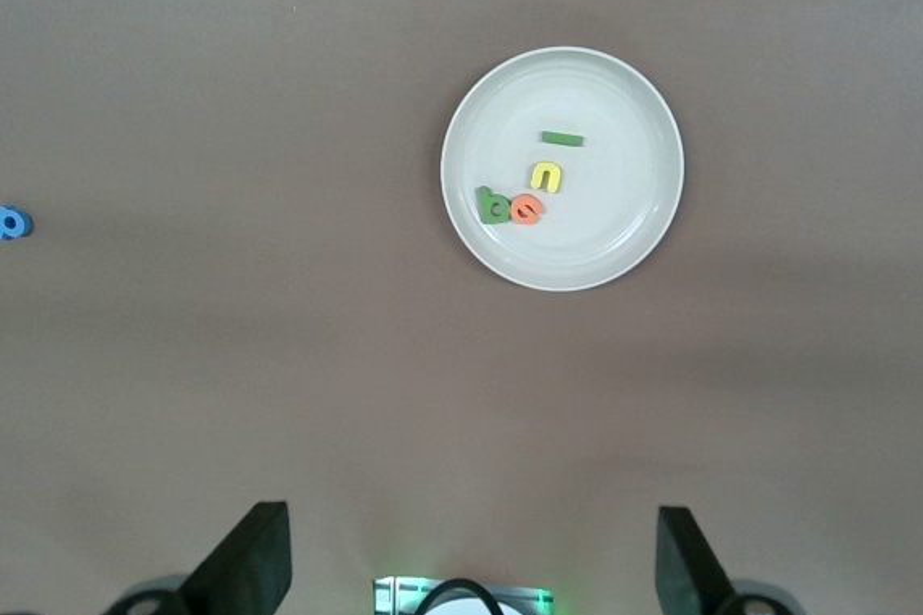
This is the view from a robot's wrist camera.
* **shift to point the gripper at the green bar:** right by 1.8 inches and up by 5.7 inches
